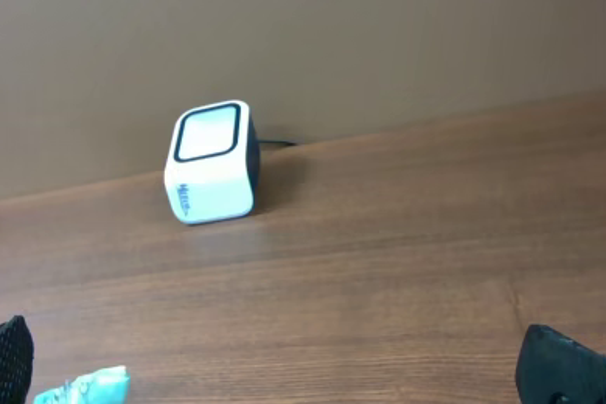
**The gripper must shift which way to line up with the small white box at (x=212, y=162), left or right?**
Left, no doubt.

**How much further along its pointing direction must the tool tip go to reach the level of the small white box?**
It's 15.3 inches.

